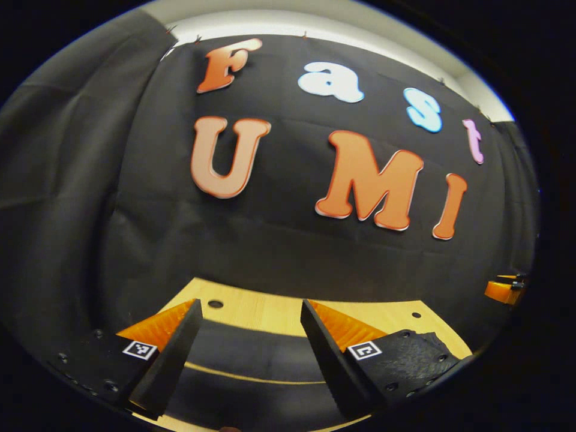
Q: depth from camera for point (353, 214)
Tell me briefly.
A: Depth: 63.8 centimetres.
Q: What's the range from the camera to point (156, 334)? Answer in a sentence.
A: It's 7.2 centimetres away.
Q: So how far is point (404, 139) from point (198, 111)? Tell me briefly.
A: Around 75.2 centimetres, point to point.
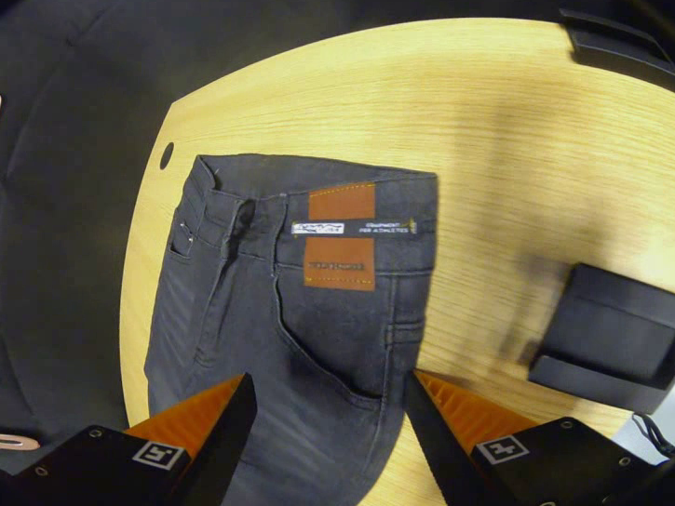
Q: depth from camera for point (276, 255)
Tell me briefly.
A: Depth: 20.1 centimetres.
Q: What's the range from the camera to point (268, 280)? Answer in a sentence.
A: It's 20.3 centimetres away.
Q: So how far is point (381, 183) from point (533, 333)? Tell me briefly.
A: Around 11.9 centimetres, point to point.
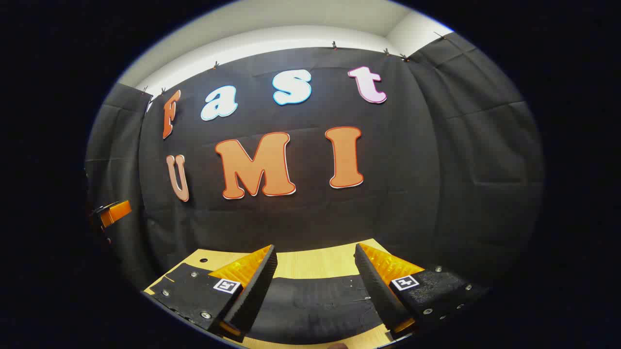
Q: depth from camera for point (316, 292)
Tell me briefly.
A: Depth: 41.6 centimetres.
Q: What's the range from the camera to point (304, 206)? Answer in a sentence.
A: It's 72.2 centimetres away.
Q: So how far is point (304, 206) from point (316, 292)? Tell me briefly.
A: Around 43.9 centimetres, point to point.
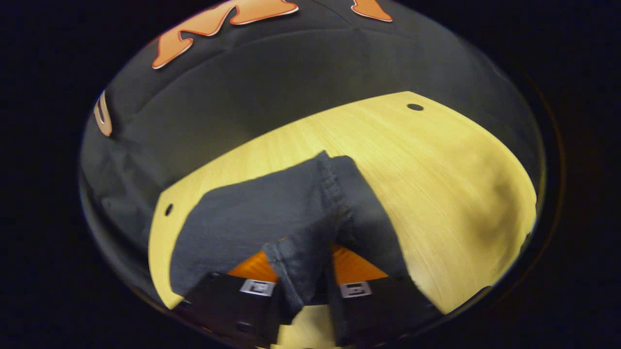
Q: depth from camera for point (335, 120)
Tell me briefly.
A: Depth: 38.7 centimetres.
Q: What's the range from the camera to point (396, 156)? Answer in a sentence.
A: It's 25.3 centimetres away.
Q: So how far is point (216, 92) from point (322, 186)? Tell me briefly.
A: Around 34.8 centimetres, point to point.
